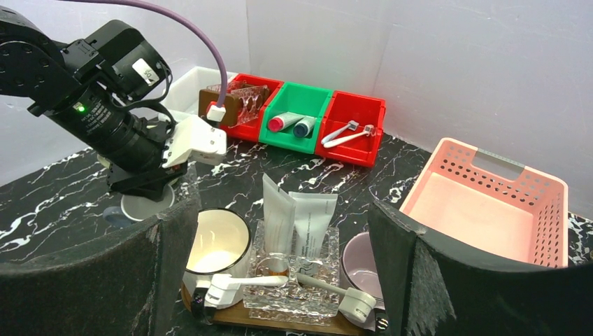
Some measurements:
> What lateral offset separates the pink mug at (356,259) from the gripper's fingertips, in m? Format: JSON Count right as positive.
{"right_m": 0.086}
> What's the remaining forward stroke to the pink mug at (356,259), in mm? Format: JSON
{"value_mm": 80}
